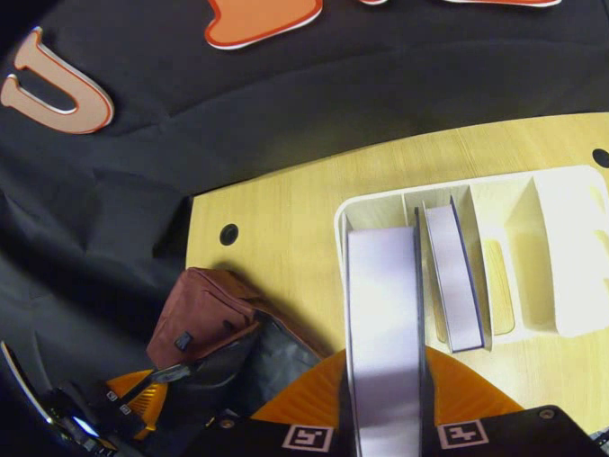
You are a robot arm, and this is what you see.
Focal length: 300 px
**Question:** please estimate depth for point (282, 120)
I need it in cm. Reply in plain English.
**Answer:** About 40.9 cm from the camera.

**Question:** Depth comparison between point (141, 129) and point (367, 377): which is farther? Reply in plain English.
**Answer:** I think point (141, 129).

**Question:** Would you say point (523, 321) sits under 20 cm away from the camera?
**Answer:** No.

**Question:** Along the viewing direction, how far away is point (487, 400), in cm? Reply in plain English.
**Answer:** Estimated at 6.8 cm.

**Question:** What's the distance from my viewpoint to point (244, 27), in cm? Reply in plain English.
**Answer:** 21.4 cm or so.

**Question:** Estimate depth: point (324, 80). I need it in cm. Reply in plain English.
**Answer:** Approximately 31.6 cm.

